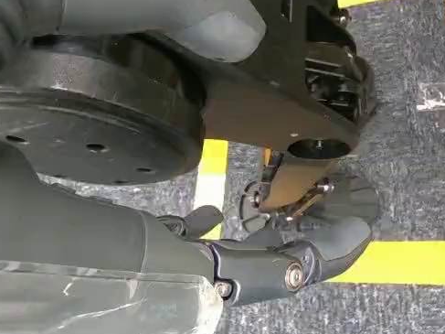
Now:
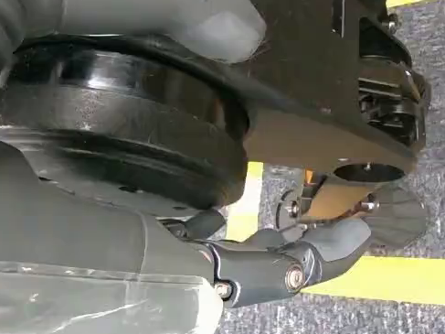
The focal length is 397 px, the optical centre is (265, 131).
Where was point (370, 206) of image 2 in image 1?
[325, 188]
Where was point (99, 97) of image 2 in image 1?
[69, 60]
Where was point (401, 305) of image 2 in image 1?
[359, 286]
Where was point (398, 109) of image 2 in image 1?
[343, 88]
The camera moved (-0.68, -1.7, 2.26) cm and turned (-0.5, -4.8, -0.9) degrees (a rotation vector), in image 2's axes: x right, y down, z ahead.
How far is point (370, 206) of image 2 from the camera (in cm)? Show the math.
Match in image 1: (325, 188)
Lens distortion: small
Without the rotation = (325, 188) rotated by (0.5, 4.8, 0.9) degrees = (359, 187)
Disparity in y = 187 - 206 = -19 px
Pixels from centre = 187 - 131 = 56 px
Depth = (focal length * move down - pixels from centre * move ahead) / disparity = (397 * (-1.7) - 56 * 2.26) / (-19) = (-674.9 - 126.56) / (-19) = -801.46 / (-19) = 42.2 cm
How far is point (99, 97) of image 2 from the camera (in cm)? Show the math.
Match in image 1: (69, 60)
Lens distortion: small
Without the rotation = (69, 60) rotated by (0.5, 4.8, 0.9) degrees = (110, 56)
Disparity in y = 56 - 97 = -41 px
Pixels from centre = 56 - 131 = -75 px
Depth = (focal length * move down - pixels from centre * move ahead) / disparity = (397 * (-1.7) - (-75) * 2.26) / (-41) = (-674.9 - (-169.5)) / (-41) = -505.4 / (-41) = 12.3 cm
